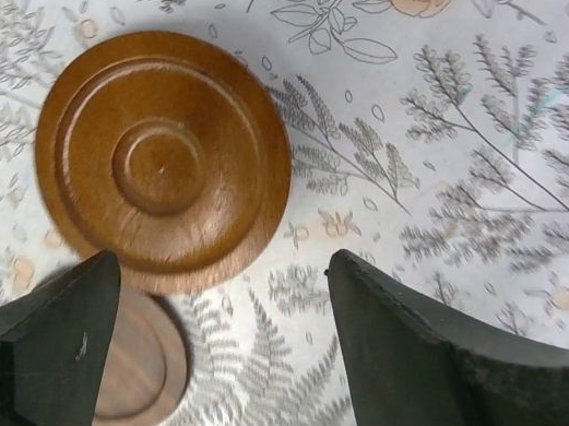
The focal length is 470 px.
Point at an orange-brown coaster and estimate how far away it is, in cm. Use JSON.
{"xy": [162, 145], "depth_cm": 19.6}
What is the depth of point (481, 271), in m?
0.193
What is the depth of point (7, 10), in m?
0.199
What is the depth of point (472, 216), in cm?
18.8
